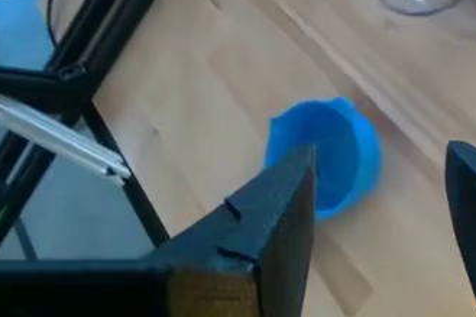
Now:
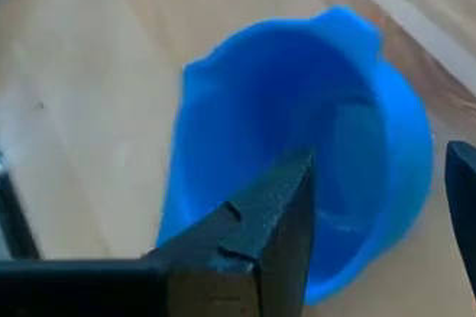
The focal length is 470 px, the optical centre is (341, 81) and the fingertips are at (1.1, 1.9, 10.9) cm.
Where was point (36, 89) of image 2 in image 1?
[153, 123]
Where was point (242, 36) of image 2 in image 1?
[302, 109]
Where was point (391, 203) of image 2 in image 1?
[361, 175]
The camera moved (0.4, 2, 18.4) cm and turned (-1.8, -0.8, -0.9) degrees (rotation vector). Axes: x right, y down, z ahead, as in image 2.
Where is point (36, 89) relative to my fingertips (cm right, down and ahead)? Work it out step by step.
Same point in image 1: (153, 123)
Lens distortion: small
With the camera's turn undone = (153, 123) rotated by (1.8, 0.8, 0.9) degrees = (160, 105)
Disparity in x = 160 - 36 = 124 px
Pixels from centre = 160 - 341 = -181 px
Depth = (focal length · move right - pixels from centre · move ahead) / disparity = (470 · 0.4 - (-181) · 18.4) / 124 = (188 - (-3330.4)) / 124 = 3518.4 / 124 = 28.4 cm
Right of the camera ≈ -18.7 cm
Down from the camera ≈ 0.5 cm
From the fingertips = (right, down, depth) - fingertips = (-18.7, 0.5, 28.4) - (1.1, 1.9, 10.9) = (-19.8, -1.4, 17.5) cm
Between the fingers? no
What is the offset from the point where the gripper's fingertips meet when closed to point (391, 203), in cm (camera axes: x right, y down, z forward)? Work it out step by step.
Same point in image 1: (361, 175)
Lens distortion: small
With the camera's turn undone = (361, 175) rotated by (1.8, 0.8, 0.9) degrees = (366, 160)
Disparity in y = 160 - 203 = -43 px
Pixels from centre = 160 - 81 = 79 px
Depth = (focal length · move down - pixels from centre · move ahead) / disparity = (470 · 2 - 79 · 18.4) / (-43) = (940 - 1453.6) / (-43) = -513.6 / (-43) = 11.9 cm
Right of the camera = (x - centre x) · depth / focal length = (391 - 341) · 11.9 / 470 = 1.3 cm
Down from the camera = (y - centre y) · depth / focal length = (203 - 81) · 11.9 / 470 = 3.1 cm
From the fingertips = (right, down, depth) - fingertips = (1.3, 3.1, 11.9) - (1.1, 1.9, 10.9) = (0.2, 1.2, 1.0) cm
Between the fingers? maybe
